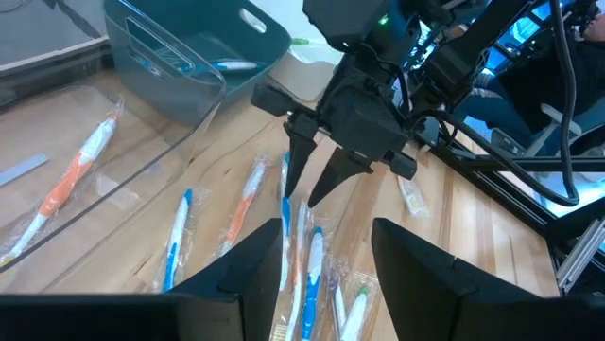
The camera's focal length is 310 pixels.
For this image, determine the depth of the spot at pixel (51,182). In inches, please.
about 9.8 in

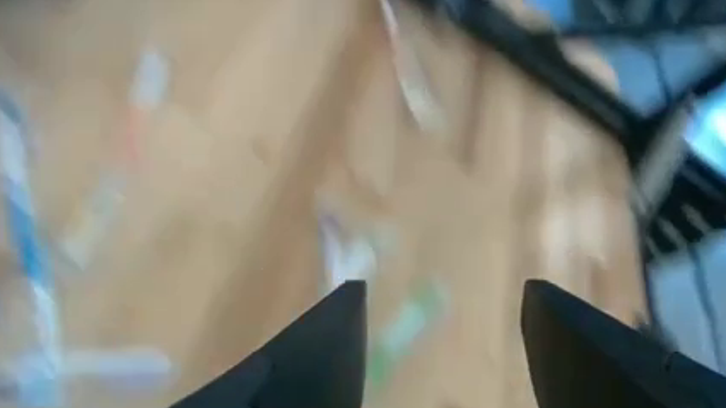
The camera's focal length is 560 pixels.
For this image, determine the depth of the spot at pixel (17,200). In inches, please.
about 12.3 in

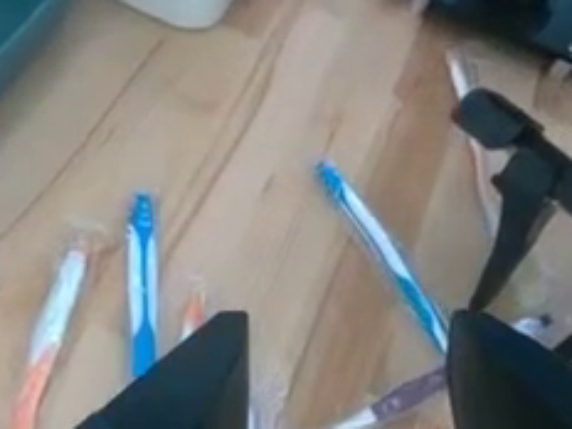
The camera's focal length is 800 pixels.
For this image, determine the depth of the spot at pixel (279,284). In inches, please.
about 15.9 in

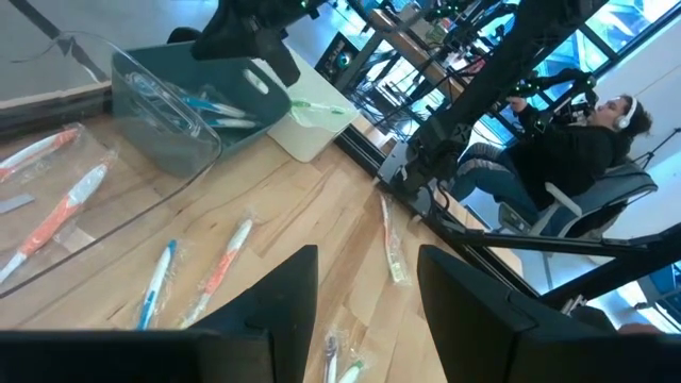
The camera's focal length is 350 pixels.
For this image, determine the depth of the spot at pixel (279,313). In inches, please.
about 2.5 in

